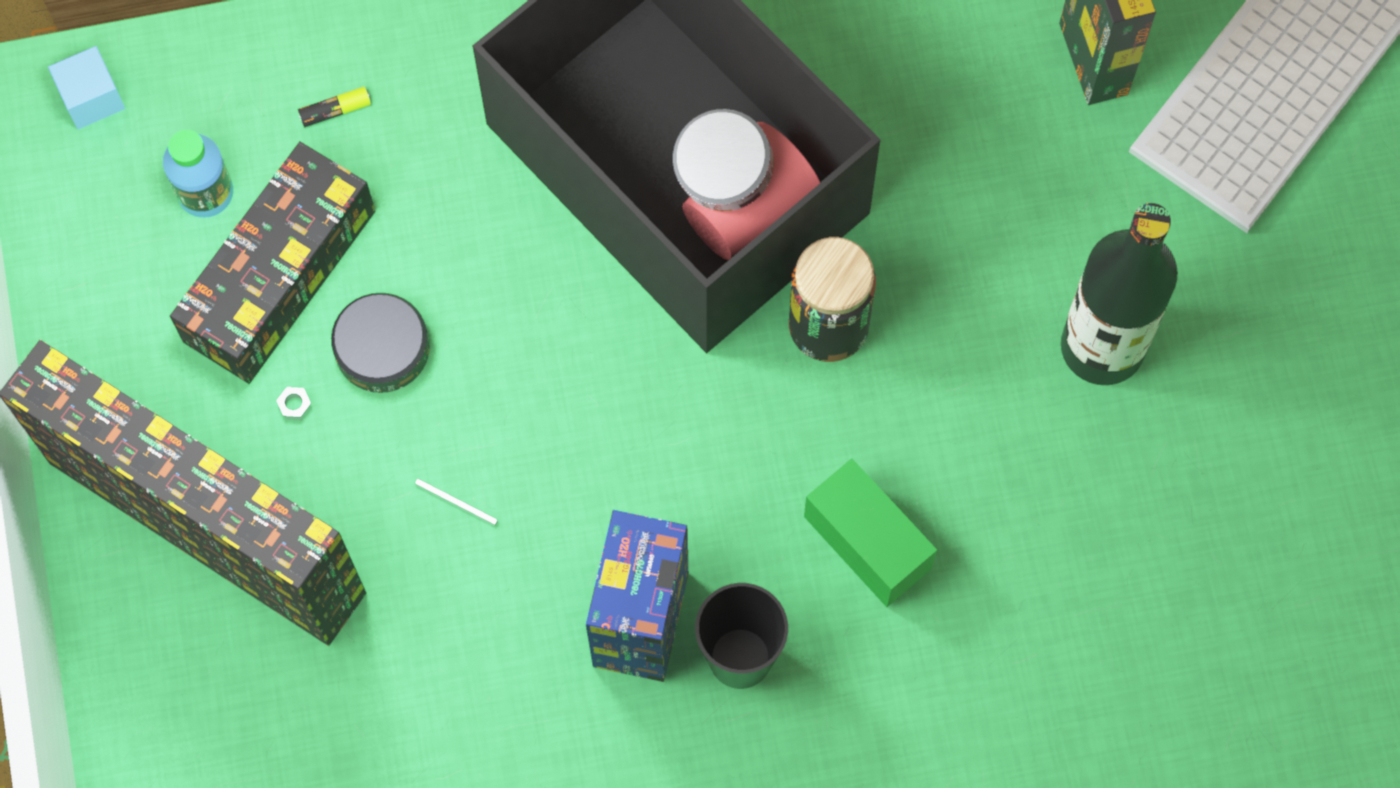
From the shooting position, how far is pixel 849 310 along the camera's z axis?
8.116 feet

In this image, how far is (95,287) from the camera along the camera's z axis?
8.583 feet

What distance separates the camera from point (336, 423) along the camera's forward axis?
8.449 feet

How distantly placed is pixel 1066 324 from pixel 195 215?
2.587 ft

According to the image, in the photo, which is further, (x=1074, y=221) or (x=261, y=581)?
(x=1074, y=221)

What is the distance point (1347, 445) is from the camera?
256.7 cm

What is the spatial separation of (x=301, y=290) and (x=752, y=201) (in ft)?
1.333

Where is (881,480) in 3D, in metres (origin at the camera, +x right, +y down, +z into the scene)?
(0.159, 0.076, 2.558)

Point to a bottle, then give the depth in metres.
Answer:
(1121, 299), 2.398 metres

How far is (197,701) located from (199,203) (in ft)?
1.468

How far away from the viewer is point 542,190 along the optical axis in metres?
2.645

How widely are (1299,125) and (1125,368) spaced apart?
297 mm

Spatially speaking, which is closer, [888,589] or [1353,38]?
[888,589]

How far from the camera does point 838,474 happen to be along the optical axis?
249.3 centimetres

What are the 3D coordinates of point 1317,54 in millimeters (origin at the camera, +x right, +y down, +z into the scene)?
(566, -311, 2670)

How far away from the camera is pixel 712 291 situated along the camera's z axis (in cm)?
245.5

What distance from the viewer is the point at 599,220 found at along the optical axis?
8.434ft
